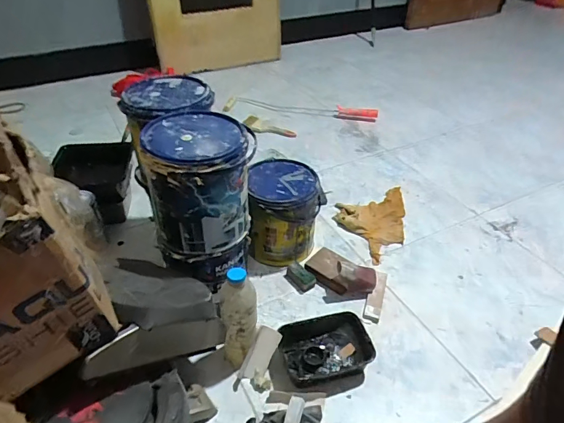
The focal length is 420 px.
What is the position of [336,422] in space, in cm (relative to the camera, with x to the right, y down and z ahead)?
(9.4, 36.2, 71.7)

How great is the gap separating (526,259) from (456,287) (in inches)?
8.46

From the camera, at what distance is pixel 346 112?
1.625m

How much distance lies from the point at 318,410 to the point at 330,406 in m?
0.036

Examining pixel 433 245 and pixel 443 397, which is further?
pixel 433 245

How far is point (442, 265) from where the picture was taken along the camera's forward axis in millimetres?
1015

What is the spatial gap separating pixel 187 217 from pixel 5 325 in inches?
12.23

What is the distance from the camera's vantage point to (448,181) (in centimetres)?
128.5

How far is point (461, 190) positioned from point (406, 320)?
21.85 inches

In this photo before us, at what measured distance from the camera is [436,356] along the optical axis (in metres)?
0.825

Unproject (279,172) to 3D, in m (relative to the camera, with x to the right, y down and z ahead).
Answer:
(-0.006, -0.092, 0.976)

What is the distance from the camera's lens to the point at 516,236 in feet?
3.619

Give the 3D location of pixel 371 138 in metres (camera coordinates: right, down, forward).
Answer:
(0.321, -0.264, 1.501)

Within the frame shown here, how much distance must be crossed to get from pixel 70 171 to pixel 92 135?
1.283 ft

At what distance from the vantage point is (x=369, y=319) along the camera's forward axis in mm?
878

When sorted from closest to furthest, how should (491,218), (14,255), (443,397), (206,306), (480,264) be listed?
(14,255) → (206,306) → (443,397) → (480,264) → (491,218)

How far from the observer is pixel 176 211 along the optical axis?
2.297 ft

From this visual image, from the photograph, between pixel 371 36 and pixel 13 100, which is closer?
pixel 13 100

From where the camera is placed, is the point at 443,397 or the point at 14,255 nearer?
the point at 14,255

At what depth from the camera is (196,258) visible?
2.499ft

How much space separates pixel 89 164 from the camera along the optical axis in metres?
1.180

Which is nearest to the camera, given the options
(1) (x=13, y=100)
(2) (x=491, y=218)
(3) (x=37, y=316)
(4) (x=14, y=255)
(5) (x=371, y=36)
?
(4) (x=14, y=255)

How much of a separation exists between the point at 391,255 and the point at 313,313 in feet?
0.893
